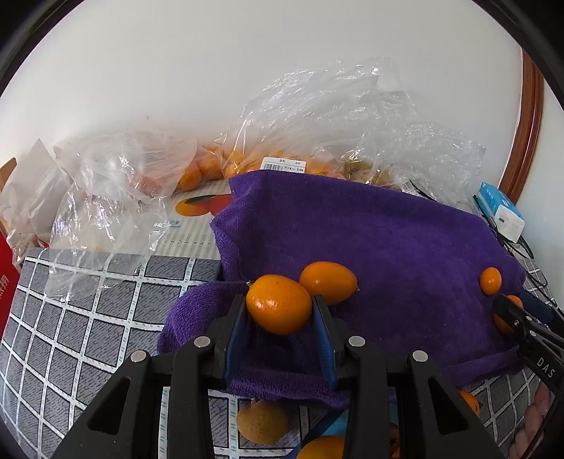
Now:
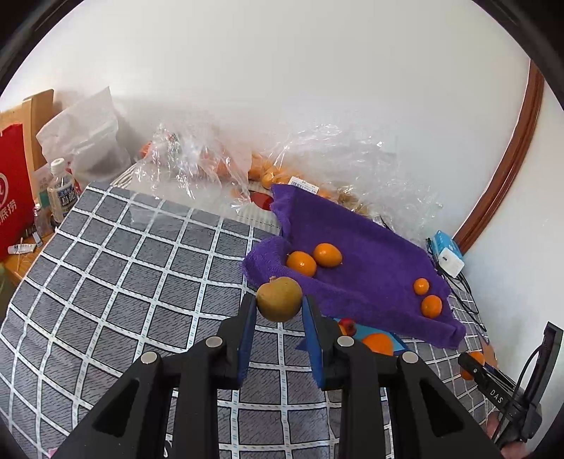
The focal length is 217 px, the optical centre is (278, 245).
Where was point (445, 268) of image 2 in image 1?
[504, 233]
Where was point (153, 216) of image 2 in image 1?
[72, 279]
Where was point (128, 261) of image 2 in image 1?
[51, 346]
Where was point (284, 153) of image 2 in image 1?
[246, 130]
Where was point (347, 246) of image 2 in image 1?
[367, 244]
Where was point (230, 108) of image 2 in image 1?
[169, 102]
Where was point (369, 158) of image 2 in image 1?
[370, 103]
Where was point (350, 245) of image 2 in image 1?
[375, 242]
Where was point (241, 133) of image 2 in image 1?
[192, 126]
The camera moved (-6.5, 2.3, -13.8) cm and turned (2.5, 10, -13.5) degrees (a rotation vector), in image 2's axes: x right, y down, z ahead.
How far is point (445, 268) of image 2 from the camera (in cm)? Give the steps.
In image 1: (504, 233)
Lens distortion: too large to triangulate
Depth ≈ 46.6 cm
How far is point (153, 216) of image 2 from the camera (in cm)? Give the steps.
In image 1: (72, 279)
Lens distortion: too large to triangulate
Depth ≈ 23.4 cm
